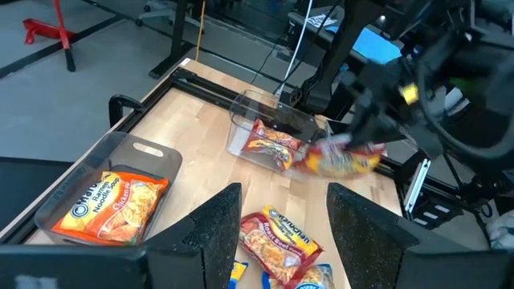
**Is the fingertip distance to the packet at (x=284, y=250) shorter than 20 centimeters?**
no

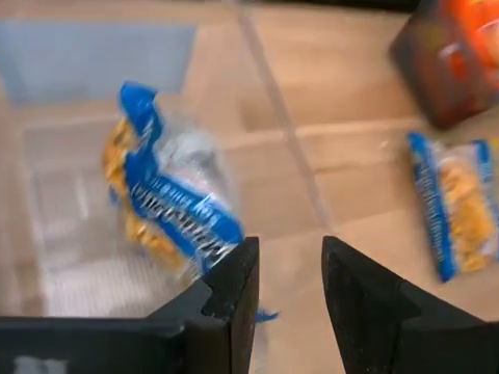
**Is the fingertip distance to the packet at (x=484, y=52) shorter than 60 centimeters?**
yes

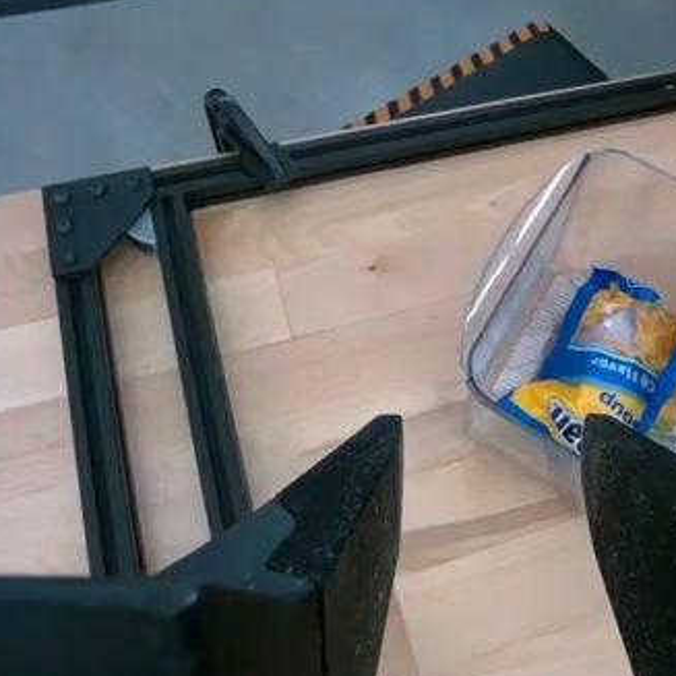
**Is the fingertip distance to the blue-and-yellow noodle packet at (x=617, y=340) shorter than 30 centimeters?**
yes

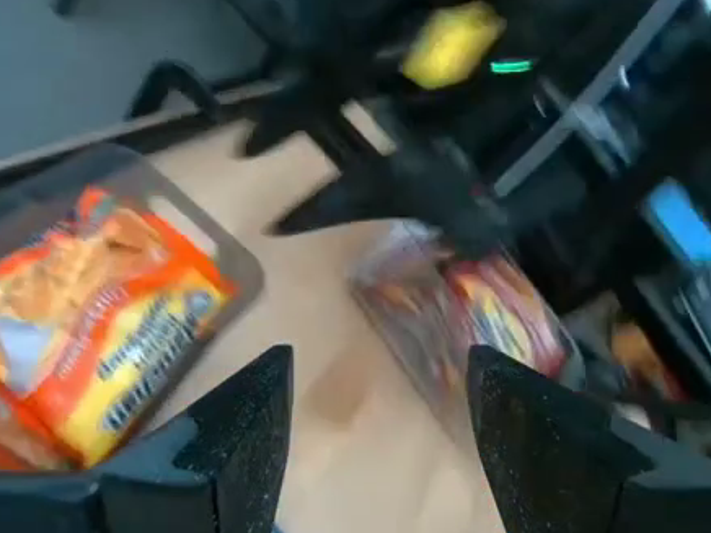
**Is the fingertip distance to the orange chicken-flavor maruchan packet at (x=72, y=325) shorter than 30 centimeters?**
yes

